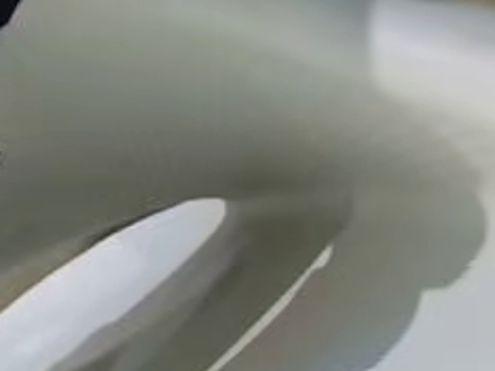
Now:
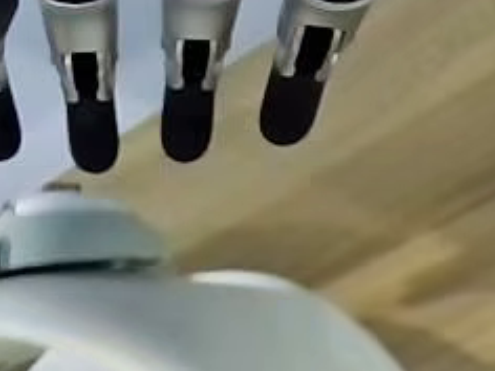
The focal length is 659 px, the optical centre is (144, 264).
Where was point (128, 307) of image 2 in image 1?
moved
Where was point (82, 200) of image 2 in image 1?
moved
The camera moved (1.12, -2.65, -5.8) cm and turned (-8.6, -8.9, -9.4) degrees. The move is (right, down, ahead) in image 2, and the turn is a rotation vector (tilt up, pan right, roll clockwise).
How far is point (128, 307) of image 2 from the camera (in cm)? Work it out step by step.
In image 1: it moved, so can't triangulate
Depth by eye ≈ 12.2 cm
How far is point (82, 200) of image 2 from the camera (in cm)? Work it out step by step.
In image 1: it moved, so can't triangulate
Depth by eye ≈ 14.2 cm
